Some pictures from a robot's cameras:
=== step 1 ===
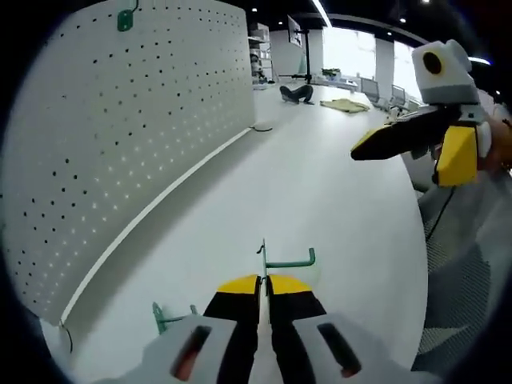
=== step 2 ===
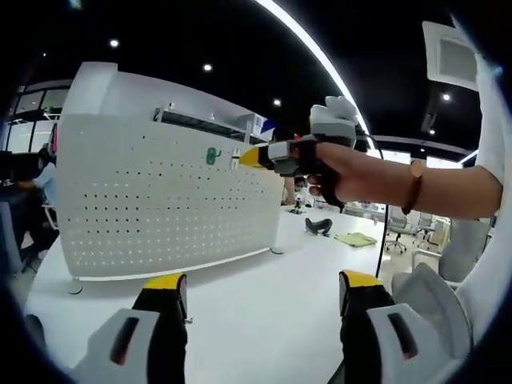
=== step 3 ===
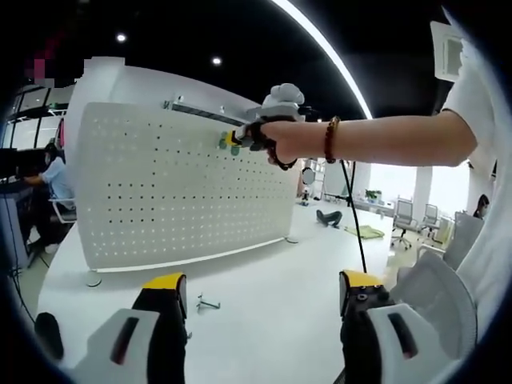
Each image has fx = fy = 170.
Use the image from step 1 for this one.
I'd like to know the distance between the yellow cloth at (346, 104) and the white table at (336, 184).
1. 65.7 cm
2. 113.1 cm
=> 1. 65.7 cm
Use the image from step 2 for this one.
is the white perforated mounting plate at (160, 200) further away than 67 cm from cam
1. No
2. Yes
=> 1. No
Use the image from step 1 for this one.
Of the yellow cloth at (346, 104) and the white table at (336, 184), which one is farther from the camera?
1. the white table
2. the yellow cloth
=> 2. the yellow cloth
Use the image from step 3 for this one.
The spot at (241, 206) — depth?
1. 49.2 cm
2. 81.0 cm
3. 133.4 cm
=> 1. 49.2 cm
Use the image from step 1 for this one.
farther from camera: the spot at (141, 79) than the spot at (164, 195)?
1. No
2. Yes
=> 1. No
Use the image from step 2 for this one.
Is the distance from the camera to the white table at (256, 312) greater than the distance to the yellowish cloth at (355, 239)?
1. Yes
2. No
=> 2. No
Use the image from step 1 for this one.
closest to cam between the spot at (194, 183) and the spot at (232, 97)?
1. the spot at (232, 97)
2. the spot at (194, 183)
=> 2. the spot at (194, 183)
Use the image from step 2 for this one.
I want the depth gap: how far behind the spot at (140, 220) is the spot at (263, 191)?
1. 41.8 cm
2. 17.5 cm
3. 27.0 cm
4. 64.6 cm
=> 3. 27.0 cm
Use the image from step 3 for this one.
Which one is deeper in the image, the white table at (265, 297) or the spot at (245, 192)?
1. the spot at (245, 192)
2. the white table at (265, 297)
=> 1. the spot at (245, 192)
